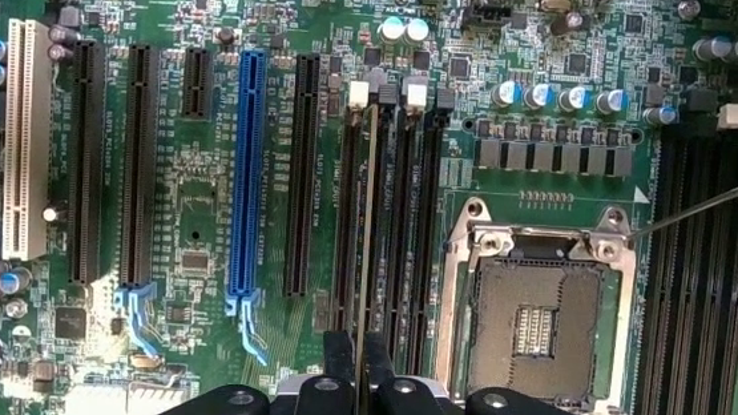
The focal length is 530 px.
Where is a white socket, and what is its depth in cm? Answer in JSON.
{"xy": [21, 140], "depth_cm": 18.2}
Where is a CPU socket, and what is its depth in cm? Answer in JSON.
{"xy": [539, 314], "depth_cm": 20.4}
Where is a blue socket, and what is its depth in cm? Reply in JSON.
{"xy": [244, 180], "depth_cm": 19.3}
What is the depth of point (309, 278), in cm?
20.2
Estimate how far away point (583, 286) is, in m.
0.20
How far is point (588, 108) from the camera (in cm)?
20.0
